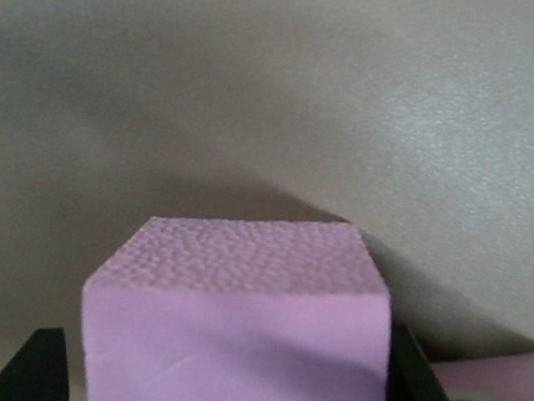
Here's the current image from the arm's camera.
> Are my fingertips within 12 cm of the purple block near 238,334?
yep
